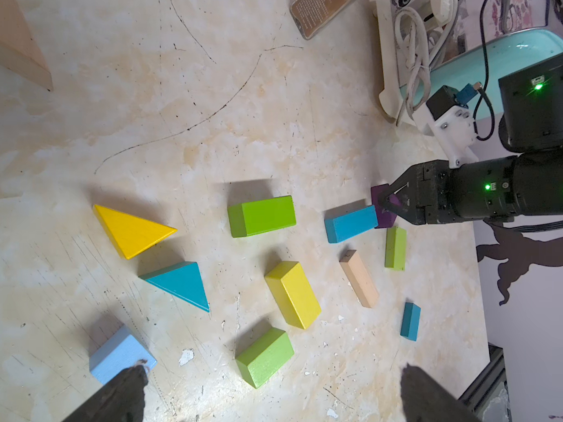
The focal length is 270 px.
Aiming the tool tip at the tan wedge without moving forward requires 15.4 cm left and 11.1 cm up.
Depth-wise, along the approach, the light blue cube lies in front of the fingers by 6.6 cm.
The side of the gripper that the light blue cube is on is the left.
Projected onto the approach axis, the distance from the fingertips to the tan wedge comes to 13.1 cm.
